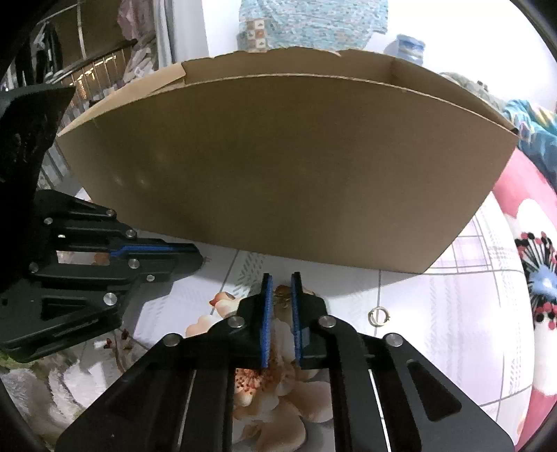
Point (255,398) or the floral bedsheet at pixel (452,278), farther from camera?
Answer:
The floral bedsheet at pixel (452,278).
I'm trying to figure out if point (218,102) or point (346,299) is closer to the camera. Which?
Answer:
Point (218,102).
Of point (236,252) and point (300,322), which has the smaller depth?
Answer:
Point (300,322).
Checking: how far is point (361,240) from my camera right now in cm? No need to be exact.
Answer:
11 cm.
From where this photo was taken, how far away is point (302,233) in cm? No need to be exact.
Answer:
12 cm.
